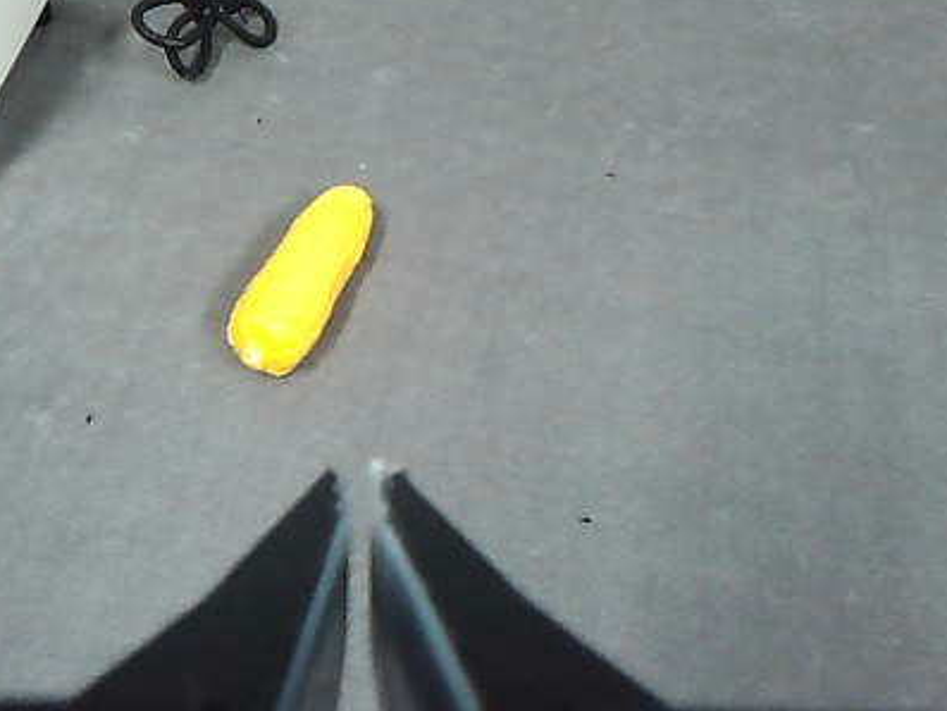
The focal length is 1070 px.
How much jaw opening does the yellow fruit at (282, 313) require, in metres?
0.041 metres
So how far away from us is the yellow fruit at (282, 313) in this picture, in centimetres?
53.4 centimetres
